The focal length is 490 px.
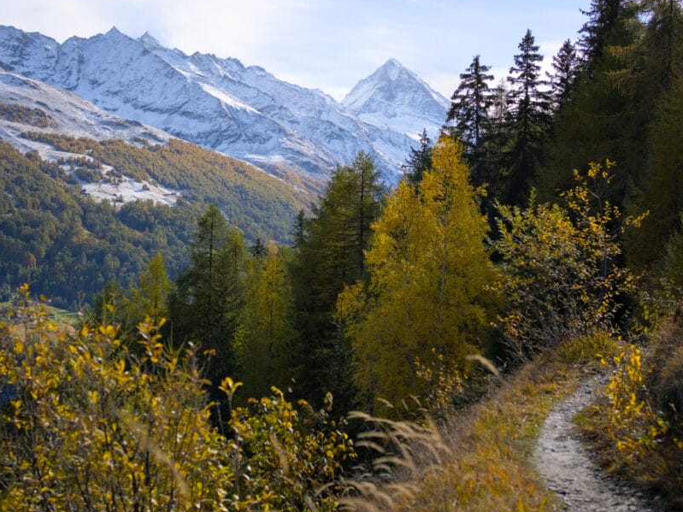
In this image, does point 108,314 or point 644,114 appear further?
point 644,114

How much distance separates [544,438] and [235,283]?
27546 mm

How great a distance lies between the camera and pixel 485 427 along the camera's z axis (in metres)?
7.62

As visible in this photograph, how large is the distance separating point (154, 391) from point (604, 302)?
10.4m

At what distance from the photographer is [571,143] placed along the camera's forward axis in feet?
90.1

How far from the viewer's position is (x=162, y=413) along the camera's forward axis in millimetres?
4475

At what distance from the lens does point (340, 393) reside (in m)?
21.5

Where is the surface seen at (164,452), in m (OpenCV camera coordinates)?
(-1.68, 1.87, 4.66)

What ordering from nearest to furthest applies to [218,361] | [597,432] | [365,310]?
[597,432]
[365,310]
[218,361]

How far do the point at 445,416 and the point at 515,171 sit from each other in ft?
82.9

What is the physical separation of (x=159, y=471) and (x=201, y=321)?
28.4 meters

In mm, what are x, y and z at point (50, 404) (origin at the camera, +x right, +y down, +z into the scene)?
(-3028, 1552, 5129)

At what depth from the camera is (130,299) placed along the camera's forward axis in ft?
154

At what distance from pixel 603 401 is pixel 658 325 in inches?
117

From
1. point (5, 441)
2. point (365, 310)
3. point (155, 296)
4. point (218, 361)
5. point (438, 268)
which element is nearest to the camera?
point (5, 441)

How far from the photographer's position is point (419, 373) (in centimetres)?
1177

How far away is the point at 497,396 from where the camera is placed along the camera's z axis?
33.2 ft

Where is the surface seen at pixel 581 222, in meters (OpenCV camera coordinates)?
(6.38, -0.88, 12.97)

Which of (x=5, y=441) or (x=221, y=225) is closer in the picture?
(x=5, y=441)

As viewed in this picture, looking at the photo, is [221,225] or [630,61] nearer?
[630,61]

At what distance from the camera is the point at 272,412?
7.71 metres

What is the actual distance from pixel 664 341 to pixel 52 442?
27.9ft

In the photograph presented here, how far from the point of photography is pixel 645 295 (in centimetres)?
1046
